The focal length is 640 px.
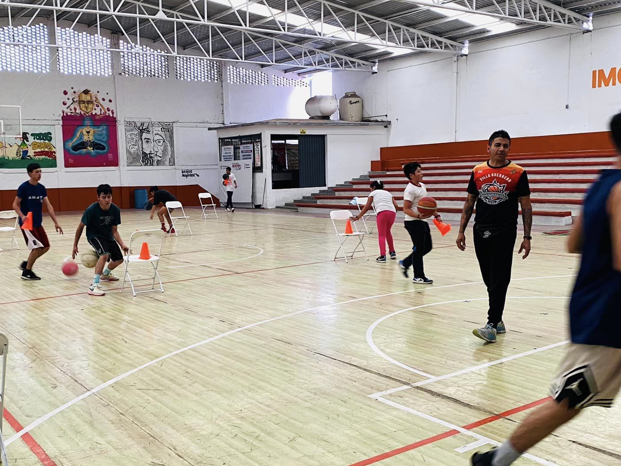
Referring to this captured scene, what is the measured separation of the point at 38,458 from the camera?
3510 millimetres

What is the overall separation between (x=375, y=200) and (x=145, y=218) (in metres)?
12.5

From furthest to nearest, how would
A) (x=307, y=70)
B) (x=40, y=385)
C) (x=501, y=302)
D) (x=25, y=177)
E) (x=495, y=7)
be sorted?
(x=307, y=70) → (x=25, y=177) → (x=495, y=7) → (x=501, y=302) → (x=40, y=385)

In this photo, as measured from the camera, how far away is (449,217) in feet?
63.5

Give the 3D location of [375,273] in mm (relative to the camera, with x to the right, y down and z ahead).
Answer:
(981, 618, 9727)

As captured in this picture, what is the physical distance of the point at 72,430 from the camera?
12.9ft

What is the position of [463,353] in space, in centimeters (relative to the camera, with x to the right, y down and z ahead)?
(130, 103, 550)

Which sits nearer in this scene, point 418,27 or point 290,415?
point 290,415

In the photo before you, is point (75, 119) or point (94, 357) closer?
point (94, 357)

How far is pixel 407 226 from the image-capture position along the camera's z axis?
8899 mm

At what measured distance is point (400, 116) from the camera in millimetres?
26350

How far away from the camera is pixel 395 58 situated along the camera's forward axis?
26161 mm

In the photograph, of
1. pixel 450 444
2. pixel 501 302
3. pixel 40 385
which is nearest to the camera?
pixel 450 444

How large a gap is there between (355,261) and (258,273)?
75.0 inches

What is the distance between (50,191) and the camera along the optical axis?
2372 cm

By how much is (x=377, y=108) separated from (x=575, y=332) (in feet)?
83.2

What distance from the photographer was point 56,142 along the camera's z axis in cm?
2402

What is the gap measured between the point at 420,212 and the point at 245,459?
222 inches

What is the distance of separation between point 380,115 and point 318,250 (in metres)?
15.7

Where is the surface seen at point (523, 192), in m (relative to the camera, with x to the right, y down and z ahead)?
(1.81, -0.35, 5.57)

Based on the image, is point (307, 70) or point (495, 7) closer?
point (495, 7)

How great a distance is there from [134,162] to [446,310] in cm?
2107

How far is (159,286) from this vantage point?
886 cm
